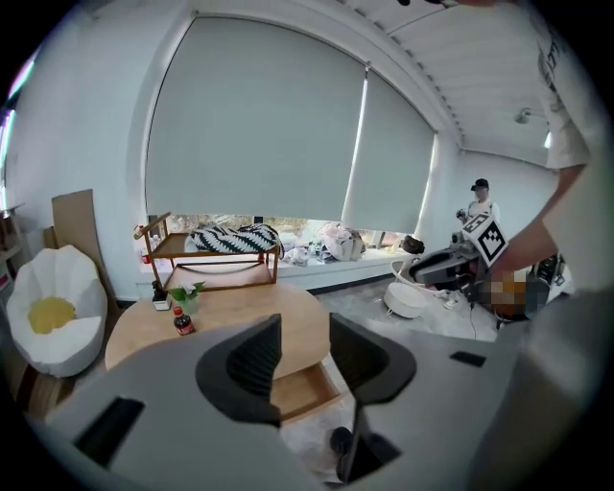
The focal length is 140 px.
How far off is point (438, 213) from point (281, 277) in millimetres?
2570

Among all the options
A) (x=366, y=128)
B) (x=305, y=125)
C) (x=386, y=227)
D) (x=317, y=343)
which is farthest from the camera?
(x=386, y=227)

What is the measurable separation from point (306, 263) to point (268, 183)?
74.4 centimetres

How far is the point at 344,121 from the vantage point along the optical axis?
3.482ft

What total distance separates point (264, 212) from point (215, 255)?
60.5 cm

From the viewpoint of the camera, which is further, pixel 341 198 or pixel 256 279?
pixel 341 198

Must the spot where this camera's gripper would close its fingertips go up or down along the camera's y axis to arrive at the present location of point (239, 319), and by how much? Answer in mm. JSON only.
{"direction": "down", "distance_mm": 273}

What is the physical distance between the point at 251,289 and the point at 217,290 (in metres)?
0.192

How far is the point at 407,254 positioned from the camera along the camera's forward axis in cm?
195.6

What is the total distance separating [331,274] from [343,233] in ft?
1.445

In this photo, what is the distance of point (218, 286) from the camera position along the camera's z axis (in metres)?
0.750

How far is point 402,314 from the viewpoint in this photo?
48.41 inches

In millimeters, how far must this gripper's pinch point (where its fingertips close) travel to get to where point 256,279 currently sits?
840

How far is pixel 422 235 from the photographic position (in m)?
2.099

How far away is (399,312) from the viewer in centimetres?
124.4

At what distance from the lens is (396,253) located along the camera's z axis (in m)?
1.953

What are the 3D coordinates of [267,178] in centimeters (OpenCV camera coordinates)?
(-29.9, -52.0, 104.7)

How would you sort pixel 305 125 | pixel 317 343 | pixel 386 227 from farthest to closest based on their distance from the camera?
pixel 386 227
pixel 305 125
pixel 317 343

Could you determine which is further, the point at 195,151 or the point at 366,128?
the point at 366,128

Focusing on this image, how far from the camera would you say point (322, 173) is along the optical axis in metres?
1.199

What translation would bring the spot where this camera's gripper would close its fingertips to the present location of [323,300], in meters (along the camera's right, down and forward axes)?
(0.180, 0.522, 1.352)

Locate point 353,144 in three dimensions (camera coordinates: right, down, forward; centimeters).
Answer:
(45.7, -97.5, 118.9)

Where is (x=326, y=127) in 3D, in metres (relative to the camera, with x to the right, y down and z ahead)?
(0.179, -1.022, 1.036)

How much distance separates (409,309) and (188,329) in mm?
1675

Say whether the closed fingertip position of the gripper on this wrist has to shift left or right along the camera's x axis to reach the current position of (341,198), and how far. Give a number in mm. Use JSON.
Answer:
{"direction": "right", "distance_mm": 340}

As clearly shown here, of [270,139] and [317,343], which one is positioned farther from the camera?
[270,139]

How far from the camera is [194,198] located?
0.886 metres
